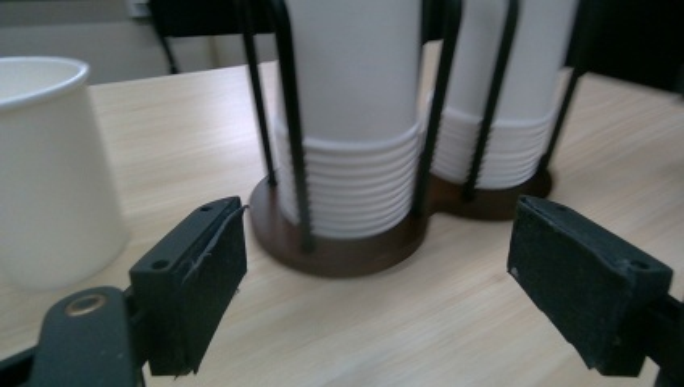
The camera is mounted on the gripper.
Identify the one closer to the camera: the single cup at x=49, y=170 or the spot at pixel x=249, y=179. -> single cup at x=49, y=170
